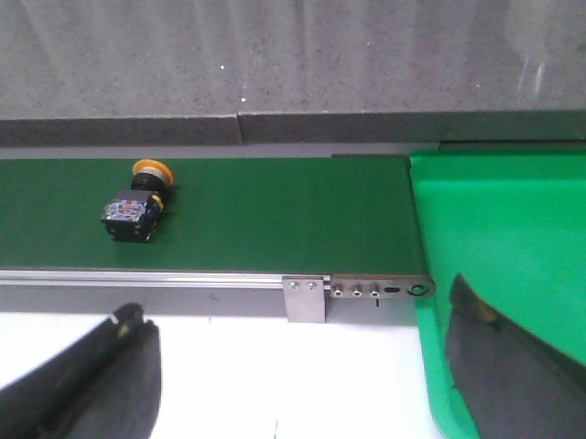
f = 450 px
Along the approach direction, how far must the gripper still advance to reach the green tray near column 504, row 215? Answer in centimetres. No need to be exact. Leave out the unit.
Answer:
35
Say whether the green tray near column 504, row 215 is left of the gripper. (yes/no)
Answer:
No
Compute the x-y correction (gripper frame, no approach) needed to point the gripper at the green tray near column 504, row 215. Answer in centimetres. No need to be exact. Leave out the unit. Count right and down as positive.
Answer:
22, 10
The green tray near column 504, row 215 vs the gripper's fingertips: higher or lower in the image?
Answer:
Higher
